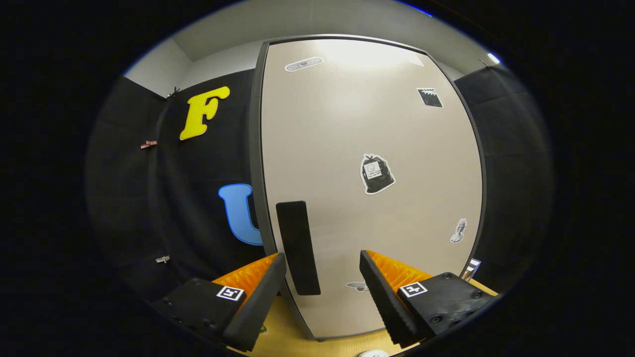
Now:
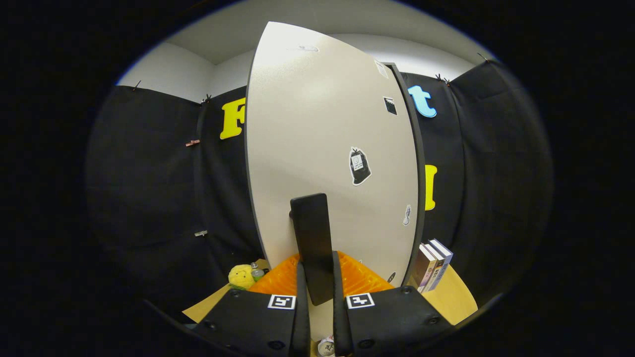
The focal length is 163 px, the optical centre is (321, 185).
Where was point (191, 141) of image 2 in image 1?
[147, 142]
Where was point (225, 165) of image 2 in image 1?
[184, 173]
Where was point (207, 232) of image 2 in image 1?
[170, 258]
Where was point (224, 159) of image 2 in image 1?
[183, 166]
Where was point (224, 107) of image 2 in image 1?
[190, 100]
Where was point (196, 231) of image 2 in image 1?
[157, 257]
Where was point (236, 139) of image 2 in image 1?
[202, 140]
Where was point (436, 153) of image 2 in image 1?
hidden
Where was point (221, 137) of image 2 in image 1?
[181, 137]
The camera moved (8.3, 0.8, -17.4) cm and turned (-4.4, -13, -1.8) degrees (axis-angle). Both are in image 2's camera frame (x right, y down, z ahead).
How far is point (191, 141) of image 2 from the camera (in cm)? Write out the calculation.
Match in image 1: (147, 142)
Lens distortion: too large to triangulate
Estimated depth ≈ 78.5 cm
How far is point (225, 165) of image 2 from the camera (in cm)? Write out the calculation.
Match in image 1: (184, 173)
Lens distortion: too large to triangulate
Estimated depth ≈ 83.9 cm
